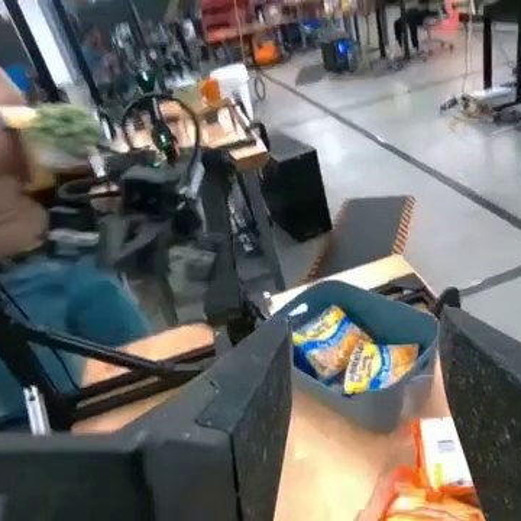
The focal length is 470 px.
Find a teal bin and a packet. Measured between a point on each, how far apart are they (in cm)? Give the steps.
Teal bin: pixel (394, 323), depth ≈ 82.3 cm
Packet: pixel (329, 337), depth ≈ 82.3 cm
Gap across the image ≈ 11.7 cm
Depth gap = 82.3 - 82.3 = 0.0 cm
Total distance = √(gap across the image² + depth gap²) = √(11.7² + 0.0²) = 11.7 cm
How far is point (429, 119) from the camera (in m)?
4.903
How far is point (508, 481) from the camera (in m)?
0.075
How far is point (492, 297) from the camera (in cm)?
236.1
